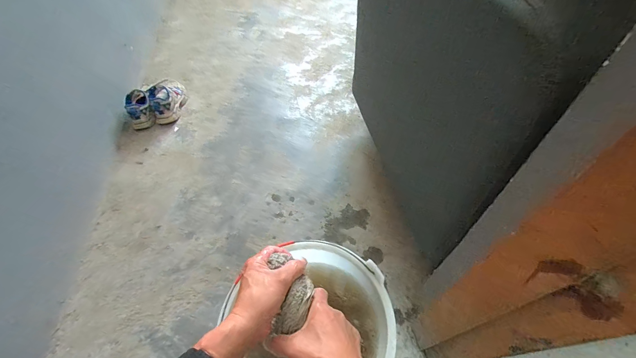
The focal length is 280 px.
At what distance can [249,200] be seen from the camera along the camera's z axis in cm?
85.7

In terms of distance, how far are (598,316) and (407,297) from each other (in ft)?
1.632

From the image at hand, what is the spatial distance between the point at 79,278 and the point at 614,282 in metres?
1.000

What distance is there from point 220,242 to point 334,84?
0.813m

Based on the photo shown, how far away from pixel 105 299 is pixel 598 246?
916mm

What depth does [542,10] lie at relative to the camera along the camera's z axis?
0.269 m

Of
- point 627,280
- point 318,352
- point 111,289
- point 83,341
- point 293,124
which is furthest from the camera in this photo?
point 293,124

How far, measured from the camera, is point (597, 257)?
192 millimetres

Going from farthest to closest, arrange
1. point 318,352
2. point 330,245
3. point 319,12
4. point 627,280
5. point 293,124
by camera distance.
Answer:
point 319,12, point 293,124, point 330,245, point 318,352, point 627,280

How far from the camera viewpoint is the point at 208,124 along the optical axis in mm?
1117

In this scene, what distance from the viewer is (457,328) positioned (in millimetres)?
420

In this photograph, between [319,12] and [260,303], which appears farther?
[319,12]

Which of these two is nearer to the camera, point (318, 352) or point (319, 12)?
point (318, 352)

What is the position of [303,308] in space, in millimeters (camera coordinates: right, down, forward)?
(-20, 178, 387)

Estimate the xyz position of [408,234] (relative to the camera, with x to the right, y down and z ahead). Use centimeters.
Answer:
(24.8, 15.4, 77.1)

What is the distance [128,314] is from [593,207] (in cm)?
85.2

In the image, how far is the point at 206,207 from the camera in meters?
0.854

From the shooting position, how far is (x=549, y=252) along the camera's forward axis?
226 mm

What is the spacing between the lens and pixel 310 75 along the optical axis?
1268 millimetres

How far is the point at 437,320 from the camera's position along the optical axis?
0.492 m

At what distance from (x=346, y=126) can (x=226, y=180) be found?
1.559 feet

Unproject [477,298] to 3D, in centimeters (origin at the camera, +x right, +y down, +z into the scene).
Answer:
(19.9, 14.9, 34.9)

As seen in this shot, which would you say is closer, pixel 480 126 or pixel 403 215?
pixel 480 126
